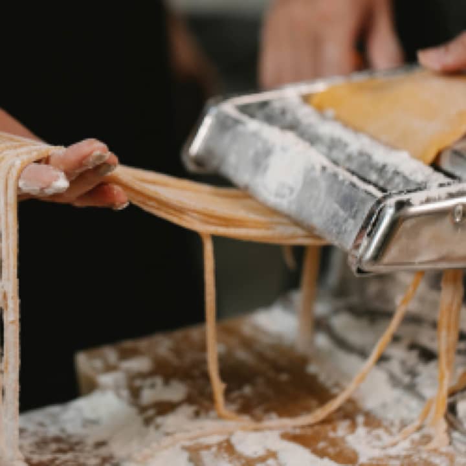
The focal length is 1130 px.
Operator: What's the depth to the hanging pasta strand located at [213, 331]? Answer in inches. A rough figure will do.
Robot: 34 inches
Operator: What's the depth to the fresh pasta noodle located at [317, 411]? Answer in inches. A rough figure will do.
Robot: 35 inches
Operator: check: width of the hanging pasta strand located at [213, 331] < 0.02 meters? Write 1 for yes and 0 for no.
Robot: 1
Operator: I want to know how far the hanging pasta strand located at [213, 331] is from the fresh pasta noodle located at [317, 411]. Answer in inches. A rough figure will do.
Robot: 4 inches
